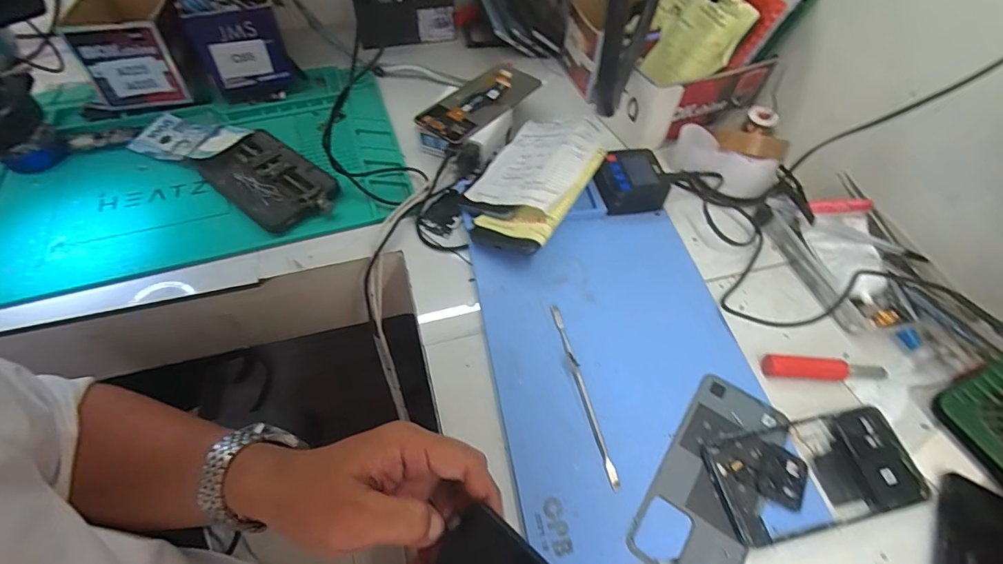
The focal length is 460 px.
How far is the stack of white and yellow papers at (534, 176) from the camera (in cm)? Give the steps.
Edges: (589, 121), (482, 243)
Physical span across the line of sight ≈ 17.1 cm
Span in the image = √((589 − 482)² + (243 − 121)²) = 162 px
Distance = focal length × physical span ÷ span in the image = 460 × 17.1 ÷ 162 = 48.6 cm
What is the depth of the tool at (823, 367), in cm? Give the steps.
Edges: (760, 365), (888, 373)
Physical span across the line of sight ≈ 11.2 cm
Span in the image = √((888 − 760)² + (373 − 365)²) = 128 px
Distance = focal length × physical span ÷ span in the image = 460 × 11.2 ÷ 128 = 40.2 cm
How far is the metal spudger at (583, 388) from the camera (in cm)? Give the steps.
Edges: (553, 304), (616, 489)
Physical span across the line of sight ≈ 16.1 cm
Span in the image = √((616 − 553)² + (489 − 304)²) = 195 px
Distance = focal length × physical span ÷ span in the image = 460 × 16.1 ÷ 195 = 38.0 cm
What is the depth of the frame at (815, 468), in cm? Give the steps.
Edges: (717, 499), (904, 447)
Physical span across the line of sight ≈ 14.7 cm
Span in the image = √((904 − 717)² + (499 − 447)²) = 194 px
Distance = focal length × physical span ÷ span in the image = 460 × 14.7 ÷ 194 = 34.9 cm
